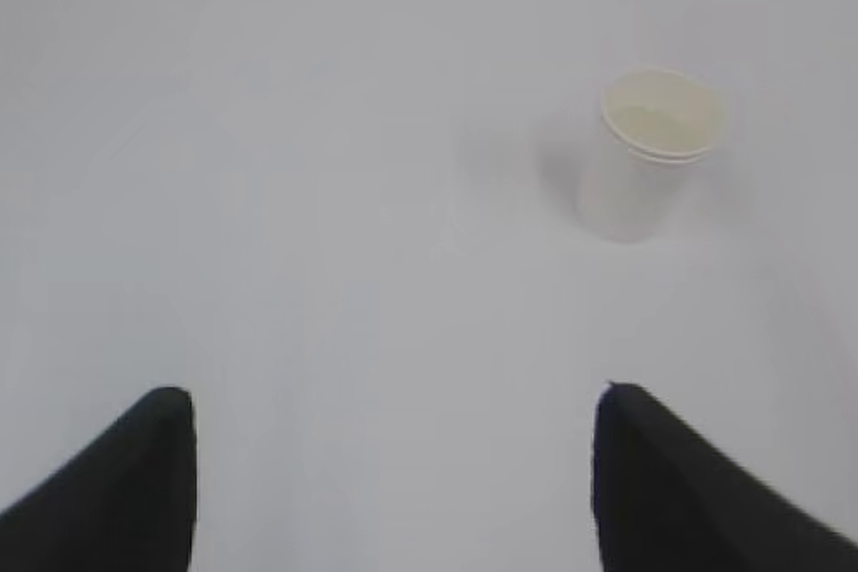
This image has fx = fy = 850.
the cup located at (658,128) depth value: 50 centimetres.
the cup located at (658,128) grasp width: 6 centimetres.
